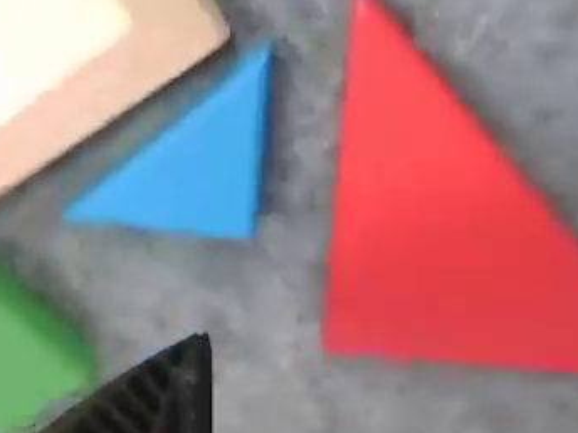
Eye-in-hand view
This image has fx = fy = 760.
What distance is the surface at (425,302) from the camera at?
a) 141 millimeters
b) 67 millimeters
a
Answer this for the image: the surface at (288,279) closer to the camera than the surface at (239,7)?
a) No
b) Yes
a
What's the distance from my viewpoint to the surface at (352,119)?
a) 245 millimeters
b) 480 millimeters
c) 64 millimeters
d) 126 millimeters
d
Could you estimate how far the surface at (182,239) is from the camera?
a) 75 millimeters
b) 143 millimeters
b
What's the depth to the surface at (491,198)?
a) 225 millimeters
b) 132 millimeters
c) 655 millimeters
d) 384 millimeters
b
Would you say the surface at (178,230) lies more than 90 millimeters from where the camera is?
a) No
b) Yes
b
